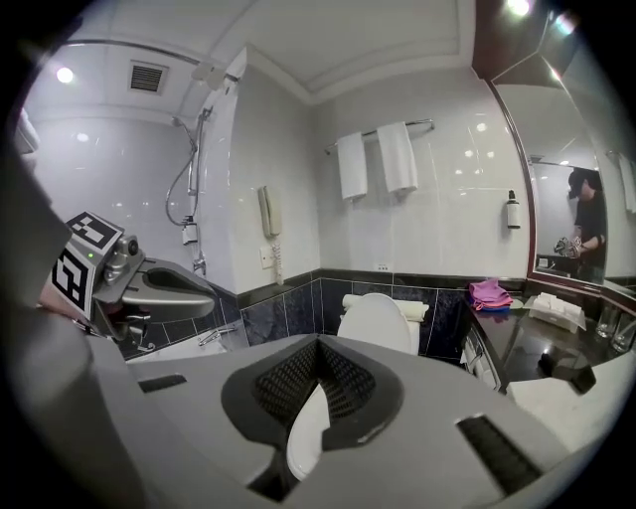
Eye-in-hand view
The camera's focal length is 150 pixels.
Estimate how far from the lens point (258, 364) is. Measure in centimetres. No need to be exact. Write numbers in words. six centimetres
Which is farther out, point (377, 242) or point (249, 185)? point (377, 242)
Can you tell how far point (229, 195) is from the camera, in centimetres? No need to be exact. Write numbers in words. forty-eight centimetres
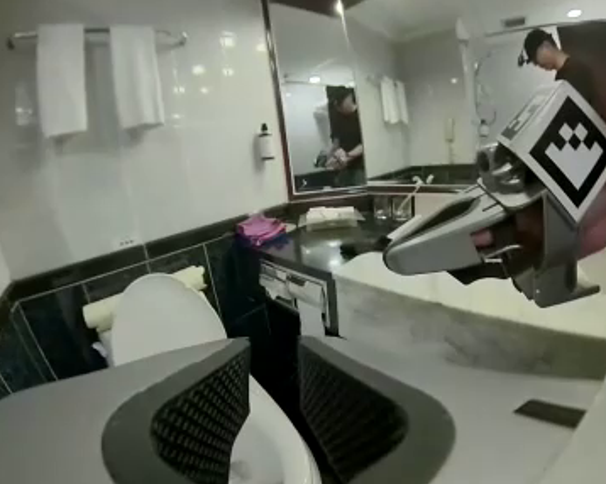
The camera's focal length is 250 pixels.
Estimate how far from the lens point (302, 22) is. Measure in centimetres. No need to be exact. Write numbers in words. ninety-eight centimetres
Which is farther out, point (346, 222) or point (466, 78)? point (466, 78)
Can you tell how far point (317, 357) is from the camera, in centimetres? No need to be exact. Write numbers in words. ten centimetres
